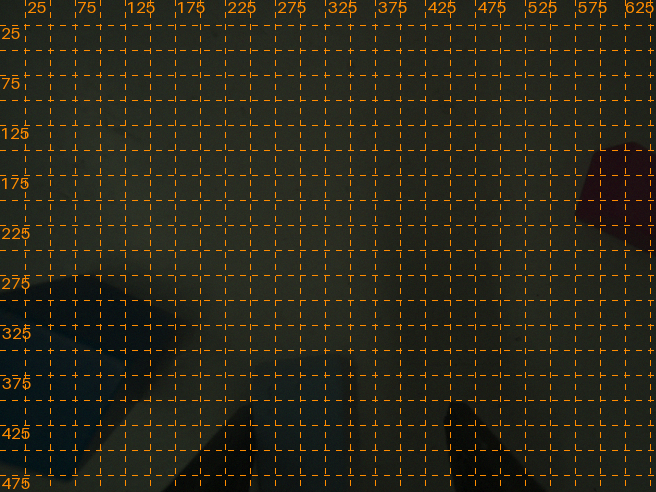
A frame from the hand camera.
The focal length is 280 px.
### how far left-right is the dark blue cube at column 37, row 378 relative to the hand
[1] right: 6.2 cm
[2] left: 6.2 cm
2

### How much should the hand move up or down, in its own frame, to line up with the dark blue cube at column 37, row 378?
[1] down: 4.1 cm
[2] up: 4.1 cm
2

